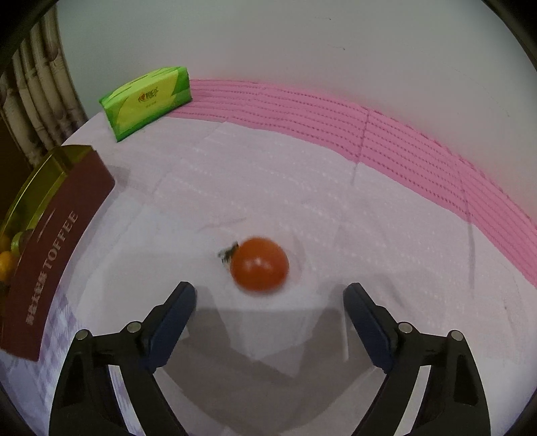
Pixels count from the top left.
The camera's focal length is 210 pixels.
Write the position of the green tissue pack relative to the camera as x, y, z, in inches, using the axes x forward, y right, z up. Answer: (8.0, -7.2, 6.7)
